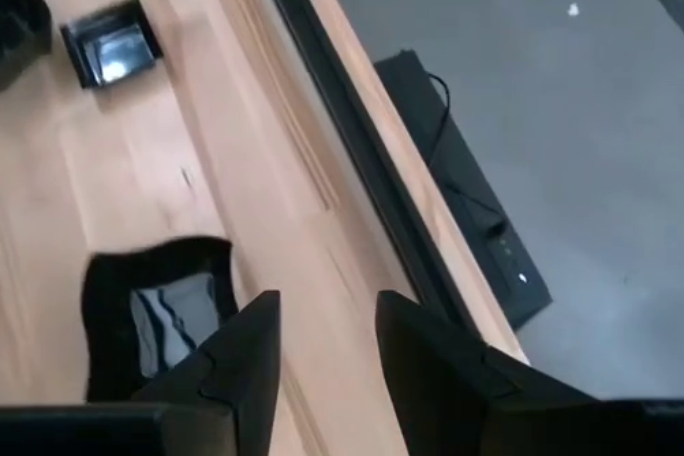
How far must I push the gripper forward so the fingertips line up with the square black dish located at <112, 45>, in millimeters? 250 millimeters
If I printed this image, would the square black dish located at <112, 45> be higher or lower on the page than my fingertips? higher
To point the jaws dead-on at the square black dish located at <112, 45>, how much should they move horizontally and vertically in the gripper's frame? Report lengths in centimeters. 14.2 centimeters left, 7.0 centimeters up
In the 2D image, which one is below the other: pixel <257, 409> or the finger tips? pixel <257, 409>
